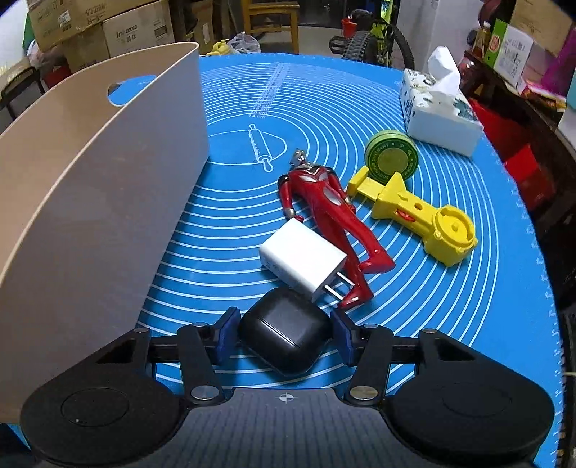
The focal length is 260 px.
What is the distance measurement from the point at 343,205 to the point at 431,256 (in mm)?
83

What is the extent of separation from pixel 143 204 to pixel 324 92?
30.5 cm

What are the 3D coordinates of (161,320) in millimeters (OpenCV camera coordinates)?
(-84, 44, 163)

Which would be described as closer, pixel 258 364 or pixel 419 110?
pixel 258 364

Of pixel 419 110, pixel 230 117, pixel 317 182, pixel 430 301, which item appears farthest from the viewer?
pixel 230 117

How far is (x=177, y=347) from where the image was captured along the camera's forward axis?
0.086 metres

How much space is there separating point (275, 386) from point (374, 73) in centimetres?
49.0

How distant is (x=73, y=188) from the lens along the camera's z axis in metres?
0.078

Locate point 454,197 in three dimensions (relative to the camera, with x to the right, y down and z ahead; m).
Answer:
(0.164, -0.056, 0.223)

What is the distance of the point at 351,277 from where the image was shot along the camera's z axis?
0.167m

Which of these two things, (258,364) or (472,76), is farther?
(472,76)

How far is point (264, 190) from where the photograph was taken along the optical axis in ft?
0.728

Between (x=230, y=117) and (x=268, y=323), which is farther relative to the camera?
(x=230, y=117)

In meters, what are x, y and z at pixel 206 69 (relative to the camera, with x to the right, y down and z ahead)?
(-0.148, -0.338, 0.393)

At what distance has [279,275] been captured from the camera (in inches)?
6.74

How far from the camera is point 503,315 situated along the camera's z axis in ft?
0.529

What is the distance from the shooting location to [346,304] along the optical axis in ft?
0.522

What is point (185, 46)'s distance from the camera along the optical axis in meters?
0.161

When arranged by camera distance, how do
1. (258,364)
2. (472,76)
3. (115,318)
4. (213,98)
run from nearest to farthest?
1. (115,318)
2. (258,364)
3. (213,98)
4. (472,76)

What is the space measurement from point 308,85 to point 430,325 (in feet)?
1.150

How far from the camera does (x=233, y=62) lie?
1.329 feet

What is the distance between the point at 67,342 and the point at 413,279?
212 mm

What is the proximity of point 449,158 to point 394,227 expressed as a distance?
14.5cm
